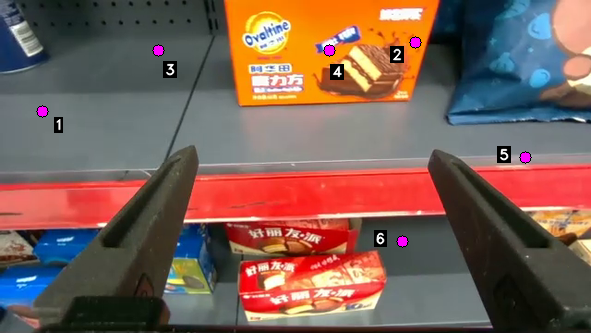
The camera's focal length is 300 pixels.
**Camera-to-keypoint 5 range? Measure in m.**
0.252 m

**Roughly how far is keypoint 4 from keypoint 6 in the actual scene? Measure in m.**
0.504 m

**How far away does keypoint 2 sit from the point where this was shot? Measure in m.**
0.271 m

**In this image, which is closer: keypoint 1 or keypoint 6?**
keypoint 1

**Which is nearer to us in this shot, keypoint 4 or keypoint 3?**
keypoint 4

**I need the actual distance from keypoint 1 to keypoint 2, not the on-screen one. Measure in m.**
0.372 m

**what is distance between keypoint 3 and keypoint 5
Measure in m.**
0.430 m

